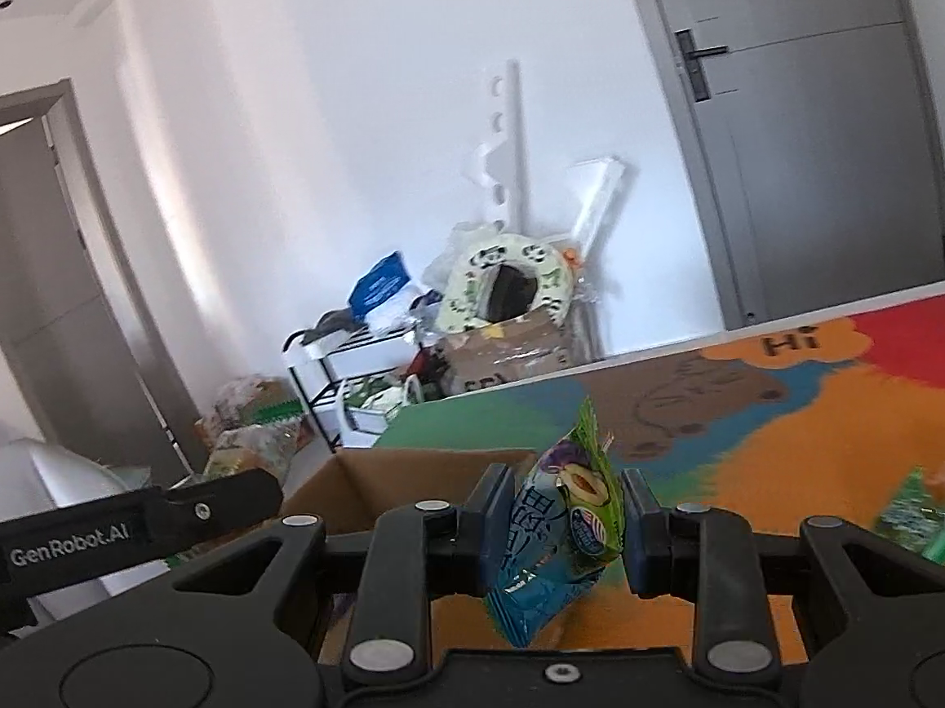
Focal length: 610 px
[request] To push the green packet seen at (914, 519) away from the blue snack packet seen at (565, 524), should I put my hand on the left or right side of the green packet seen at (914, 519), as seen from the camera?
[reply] left
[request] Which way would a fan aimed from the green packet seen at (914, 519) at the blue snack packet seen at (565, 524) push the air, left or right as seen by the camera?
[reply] left
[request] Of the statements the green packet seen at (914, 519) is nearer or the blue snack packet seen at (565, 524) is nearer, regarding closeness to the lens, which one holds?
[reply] the blue snack packet is nearer
